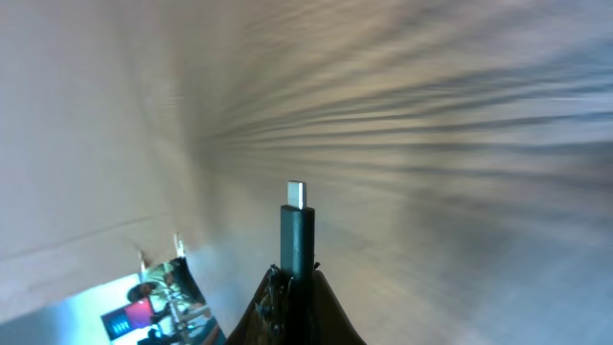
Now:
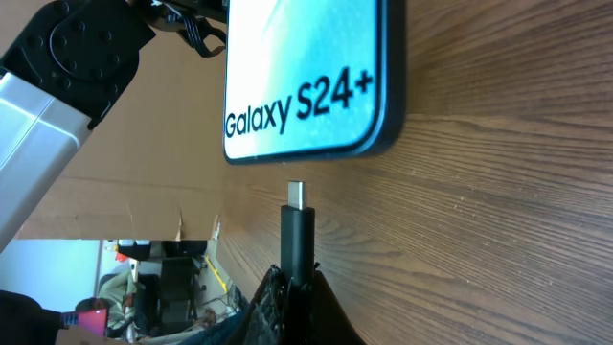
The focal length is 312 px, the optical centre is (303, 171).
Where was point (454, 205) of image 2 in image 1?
hidden
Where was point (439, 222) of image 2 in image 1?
hidden
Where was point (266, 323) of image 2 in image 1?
on the gripper
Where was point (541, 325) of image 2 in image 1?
out of view
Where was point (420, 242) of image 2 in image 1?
hidden
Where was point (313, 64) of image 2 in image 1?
out of view
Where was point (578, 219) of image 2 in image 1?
out of view
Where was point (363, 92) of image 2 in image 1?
out of view
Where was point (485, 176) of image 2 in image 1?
hidden
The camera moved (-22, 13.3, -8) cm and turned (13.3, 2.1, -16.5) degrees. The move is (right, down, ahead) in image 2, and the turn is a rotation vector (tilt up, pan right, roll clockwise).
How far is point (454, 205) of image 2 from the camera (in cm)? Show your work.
In image 1: hidden, so can't triangulate
Estimated depth: about 32.0 cm
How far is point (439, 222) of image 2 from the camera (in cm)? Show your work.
In image 1: hidden, so can't triangulate
Estimated depth: about 33.3 cm
